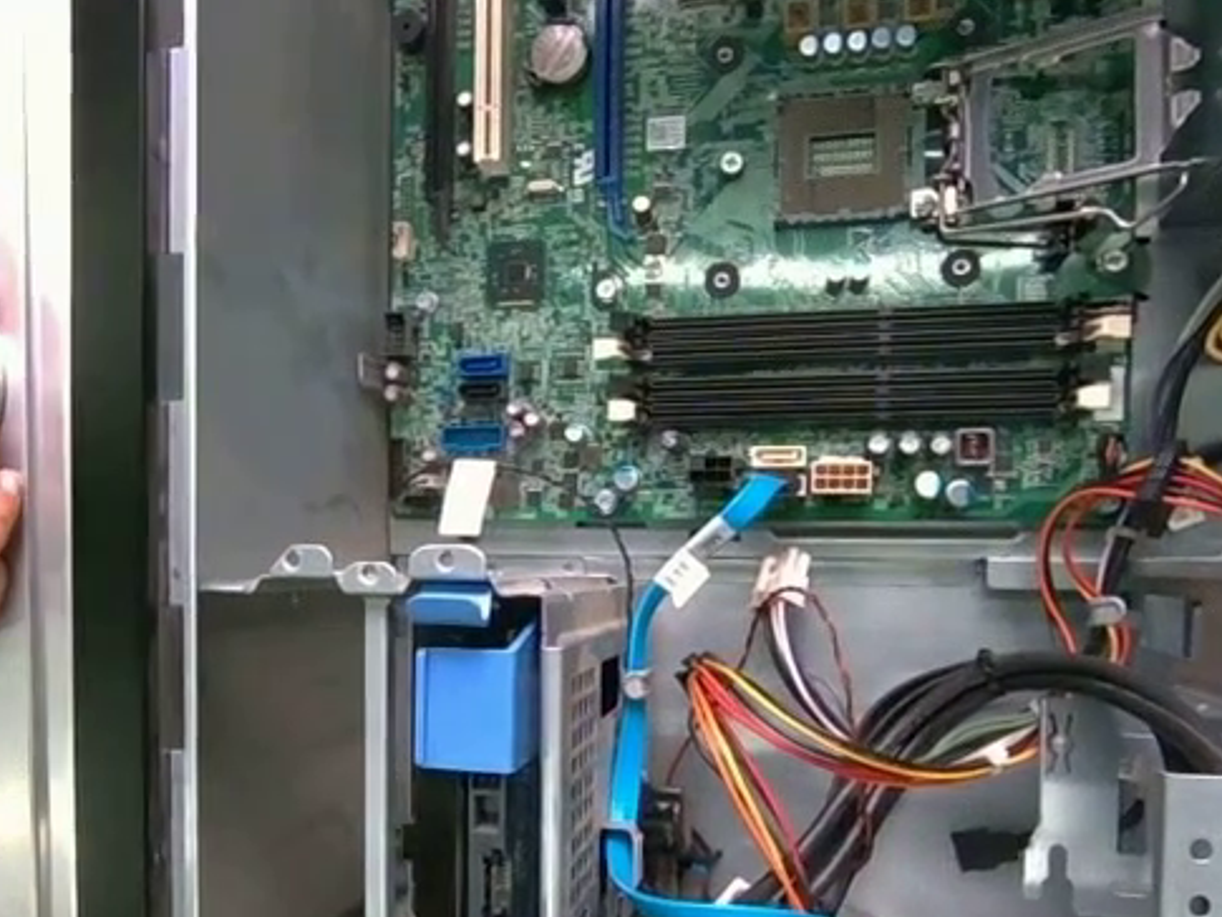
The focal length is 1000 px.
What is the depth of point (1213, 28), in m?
0.264
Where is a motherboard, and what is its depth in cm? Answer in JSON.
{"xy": [694, 250], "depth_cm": 33.5}
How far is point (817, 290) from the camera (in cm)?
32.6
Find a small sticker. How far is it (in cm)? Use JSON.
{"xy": [666, 129], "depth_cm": 33.6}
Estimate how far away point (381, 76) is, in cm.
36.2
